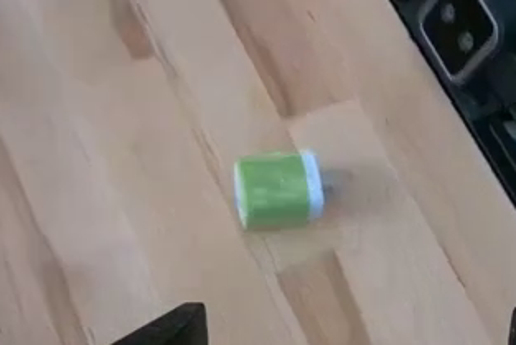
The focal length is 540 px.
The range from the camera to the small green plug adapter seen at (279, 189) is 22.9 centimetres.
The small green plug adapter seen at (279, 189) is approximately 3.9 centimetres in width.
